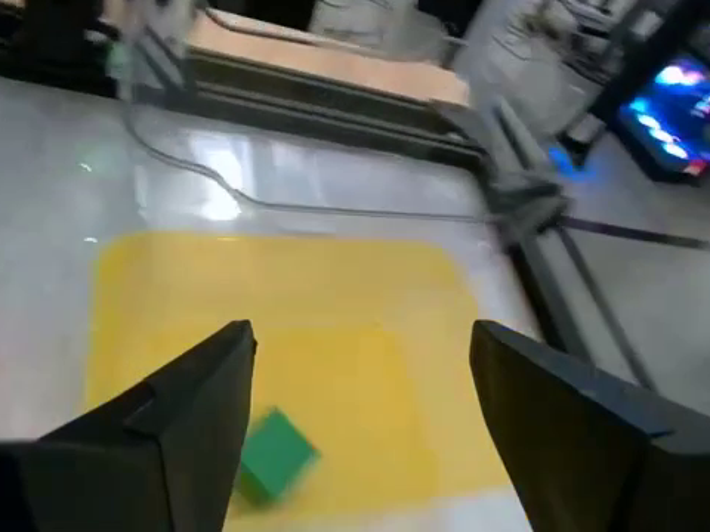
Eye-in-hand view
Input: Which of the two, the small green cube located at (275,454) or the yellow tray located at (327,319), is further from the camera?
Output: the yellow tray
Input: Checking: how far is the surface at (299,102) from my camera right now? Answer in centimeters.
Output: 43.3 cm
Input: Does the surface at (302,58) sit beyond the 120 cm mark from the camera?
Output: no
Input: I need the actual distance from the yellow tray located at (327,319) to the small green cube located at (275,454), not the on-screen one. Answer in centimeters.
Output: 10.9 cm
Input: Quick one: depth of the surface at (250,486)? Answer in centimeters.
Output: 20.9 cm
